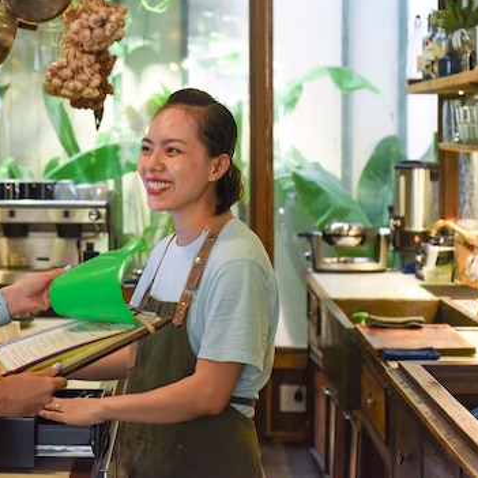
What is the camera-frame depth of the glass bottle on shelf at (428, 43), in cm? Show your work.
Edge pixels: (429, 16), (428, 77)
Physical span parallel to the image plane ≈ 23.8 cm
Span in the image = sqrt((429 - 428)^2 + (77 - 16)^2) = 61 px
Focal length ≈ 1110 px
Depth = focal length * physical span / span in the image = 1110 * 23.8 / 61 = 433.1 cm
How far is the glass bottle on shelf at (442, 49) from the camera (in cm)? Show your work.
Edge pixels: (441, 28), (442, 76)
Physical span parallel to the image plane ≈ 18.1 cm
Span in the image = sqrt((442 - 441)^2 + (76 - 28)^2) = 48 px
Depth = focal length * physical span / span in the image = 1110 * 18.1 / 48 = 418.6 cm
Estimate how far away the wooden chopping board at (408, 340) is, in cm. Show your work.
Edge pixels: (364, 340), (467, 340)
Physical span parallel to the image plane ≈ 30.4 cm
Span in the image = 467 - 364 = 103 px
Depth = focal length * physical span / span in the image = 1110 * 30.4 / 103 = 327.6 cm
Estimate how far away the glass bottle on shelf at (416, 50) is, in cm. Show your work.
Edge pixels: (417, 14), (414, 79)
Physical span parallel to the image plane ≈ 28.4 cm
Span in the image = sqrt((417 - 414)^2 + (79 - 14)^2) = 65 px
Depth = focal length * physical span / span in the image = 1110 * 28.4 / 65 = 485.0 cm
